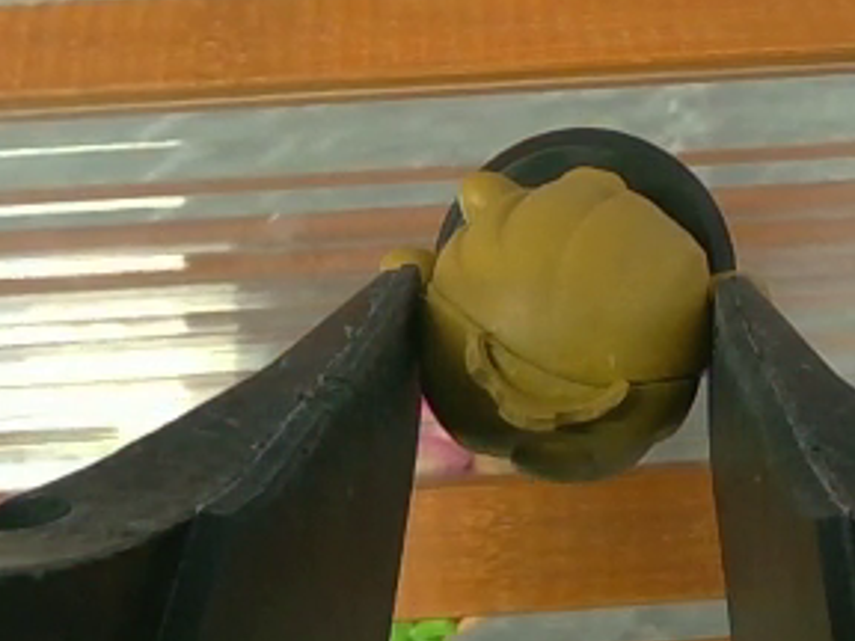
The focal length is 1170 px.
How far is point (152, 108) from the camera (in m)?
0.198
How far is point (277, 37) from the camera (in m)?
0.200
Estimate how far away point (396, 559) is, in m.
0.120
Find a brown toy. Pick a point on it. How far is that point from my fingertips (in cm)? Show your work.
Where the fingertips would meet: at (562, 300), depth ≈ 14.9 cm
Brown toy: at (565, 295), depth ≈ 12.6 cm
Ahead = object depth − fingertip depth = 12.6 − 14.9 = -2.3 cm
Right of the fingertips ≈ 0.1 cm
Down from the fingertips ≈ -0.3 cm
Total distance = √(ahead² + right² + down²) = √((-2.3)² + 0.1² + (-0.3)²) = 2.3 cm
